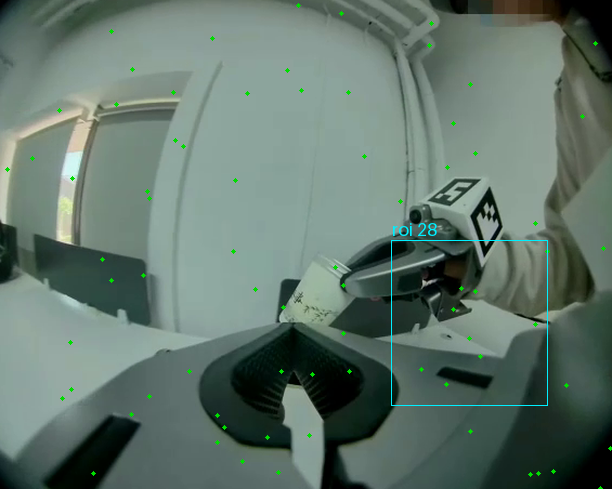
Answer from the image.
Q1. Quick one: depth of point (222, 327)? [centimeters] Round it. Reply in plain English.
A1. The camera is separated from point (222, 327) by 54 cm.

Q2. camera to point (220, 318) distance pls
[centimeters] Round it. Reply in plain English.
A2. Point (220, 318) is at a depth of 54 cm.

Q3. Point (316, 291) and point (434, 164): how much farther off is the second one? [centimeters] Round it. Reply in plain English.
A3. Compared with point (316, 291), point (434, 164) is farther from the lens by 65 cm.

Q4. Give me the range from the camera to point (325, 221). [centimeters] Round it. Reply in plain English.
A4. Point (325, 221) lies at roughly 64 cm from the camera.

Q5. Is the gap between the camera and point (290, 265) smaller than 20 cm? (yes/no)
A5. no

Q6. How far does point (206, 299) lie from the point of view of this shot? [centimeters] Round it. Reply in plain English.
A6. The distance between the camera and point (206, 299) comes out to 52 cm.

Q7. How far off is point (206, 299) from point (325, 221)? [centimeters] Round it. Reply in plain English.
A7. Measured point to point, point (325, 221) and point (206, 299) are 54 cm apart.

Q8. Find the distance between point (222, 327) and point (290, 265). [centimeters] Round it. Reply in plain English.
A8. Point (290, 265) lies at a distance from point (222, 327) of about 37 cm.

